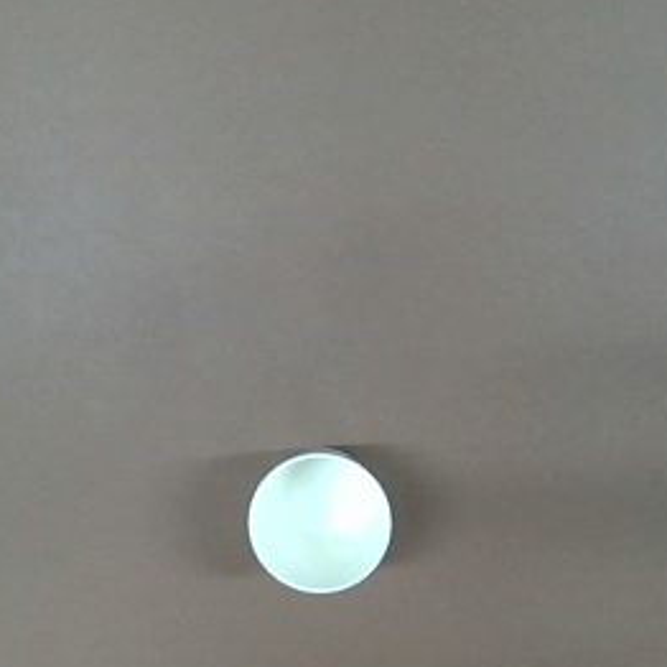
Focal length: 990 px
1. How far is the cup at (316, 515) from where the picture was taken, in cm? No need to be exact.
I'd say 57 cm.
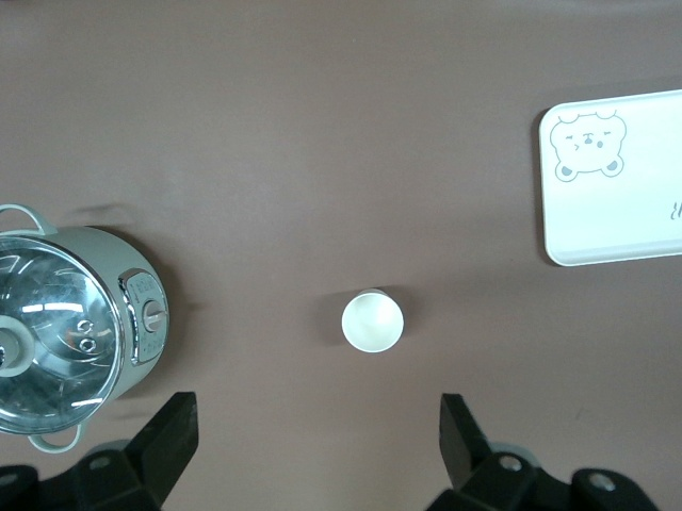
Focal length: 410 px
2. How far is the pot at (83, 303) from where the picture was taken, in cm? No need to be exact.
I'd say 54 cm.
